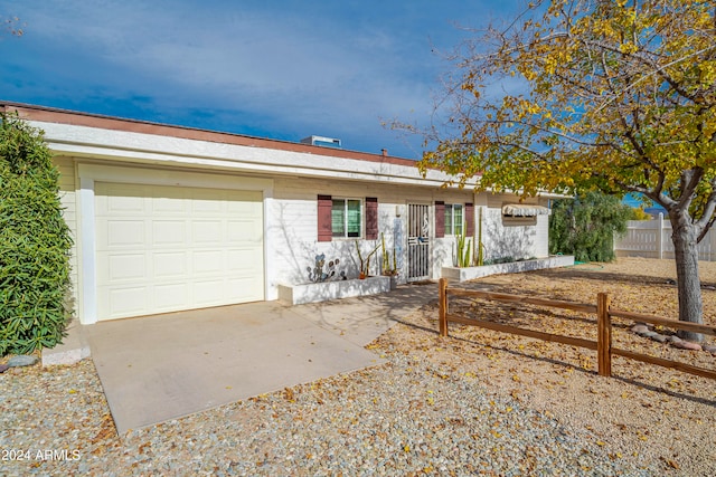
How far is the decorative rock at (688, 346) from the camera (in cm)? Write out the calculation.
Edges: (671, 342), (702, 348)
True size ≈ 39.0 cm
Apparent size = √((702 − 671)² + (348 − 342)²) = 32 px
Focal length ≈ 370 px
Depth = focal length × true size / apparent size = 370 × 39.0 / 32 = 450.9 cm
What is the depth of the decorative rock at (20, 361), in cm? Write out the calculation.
Edges: (7, 361), (37, 359)
True size ≈ 33.0 cm
Apparent size = √((37 − 7)² + (361 − 359)²) = 30 px
Depth = focal length × true size / apparent size = 370 × 33.0 / 30 = 407.0 cm
